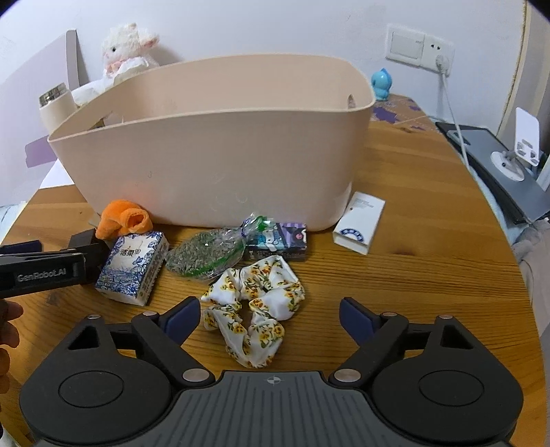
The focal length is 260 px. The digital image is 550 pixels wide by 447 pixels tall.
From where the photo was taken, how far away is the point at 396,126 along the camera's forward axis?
0.371 m

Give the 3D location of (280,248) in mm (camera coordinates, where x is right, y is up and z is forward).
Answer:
(4, -5, 192)

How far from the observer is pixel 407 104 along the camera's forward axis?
0.450 meters

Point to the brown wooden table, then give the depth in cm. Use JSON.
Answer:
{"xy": [429, 275], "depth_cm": 19.4}

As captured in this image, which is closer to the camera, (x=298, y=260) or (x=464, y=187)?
(x=298, y=260)

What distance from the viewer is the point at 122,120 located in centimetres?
27.7

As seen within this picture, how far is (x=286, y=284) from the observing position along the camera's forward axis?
17.4 cm

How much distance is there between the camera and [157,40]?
37.2 centimetres

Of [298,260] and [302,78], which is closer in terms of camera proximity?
[298,260]

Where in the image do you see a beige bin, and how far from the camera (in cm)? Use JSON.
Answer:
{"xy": [213, 151], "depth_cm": 15.9}

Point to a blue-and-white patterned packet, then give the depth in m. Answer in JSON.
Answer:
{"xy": [132, 266], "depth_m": 0.182}

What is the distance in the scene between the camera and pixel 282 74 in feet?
0.910

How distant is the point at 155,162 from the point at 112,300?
12.3cm

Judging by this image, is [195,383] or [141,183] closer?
[195,383]

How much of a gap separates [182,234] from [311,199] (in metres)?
0.124

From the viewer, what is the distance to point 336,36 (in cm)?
41.4

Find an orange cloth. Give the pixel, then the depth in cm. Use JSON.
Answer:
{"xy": [124, 220], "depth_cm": 18.4}

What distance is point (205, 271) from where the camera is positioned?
0.554 ft

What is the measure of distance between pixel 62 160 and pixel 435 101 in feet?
2.410

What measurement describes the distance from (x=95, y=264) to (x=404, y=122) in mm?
493

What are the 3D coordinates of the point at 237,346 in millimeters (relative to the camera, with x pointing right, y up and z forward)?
(-23, -63, 143)
